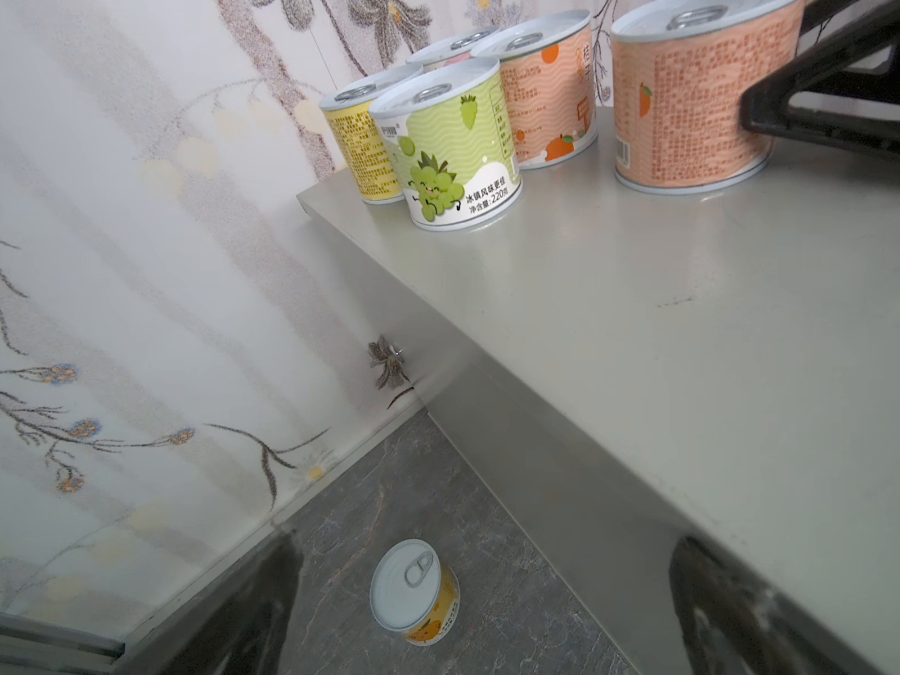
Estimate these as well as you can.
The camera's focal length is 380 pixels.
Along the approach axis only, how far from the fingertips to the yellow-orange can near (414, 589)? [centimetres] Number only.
16.4

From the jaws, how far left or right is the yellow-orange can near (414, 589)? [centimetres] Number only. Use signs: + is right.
-6.5

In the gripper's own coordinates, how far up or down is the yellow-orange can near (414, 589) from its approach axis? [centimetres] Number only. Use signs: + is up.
-28.7

